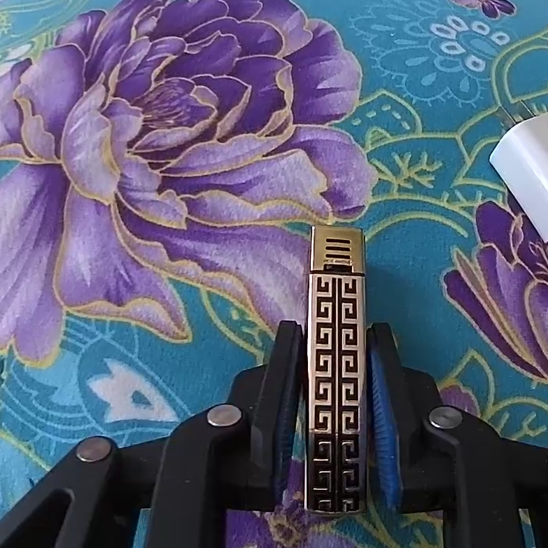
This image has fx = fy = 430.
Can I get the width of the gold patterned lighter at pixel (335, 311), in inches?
0.6 in
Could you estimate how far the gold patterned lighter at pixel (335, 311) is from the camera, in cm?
11.1 cm
